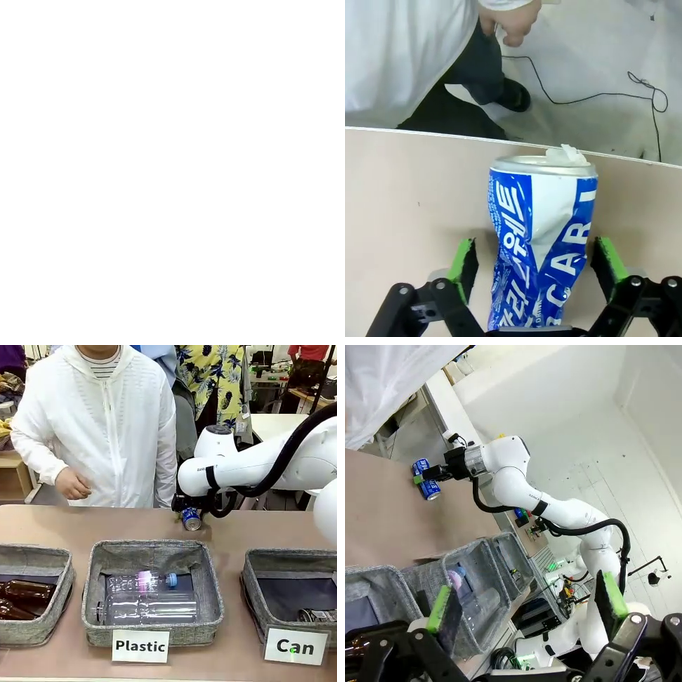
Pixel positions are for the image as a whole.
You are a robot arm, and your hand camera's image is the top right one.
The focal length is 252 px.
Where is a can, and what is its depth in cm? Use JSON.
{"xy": [542, 245], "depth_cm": 11.0}
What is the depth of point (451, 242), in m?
0.16
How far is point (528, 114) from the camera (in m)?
1.01
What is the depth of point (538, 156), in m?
0.12
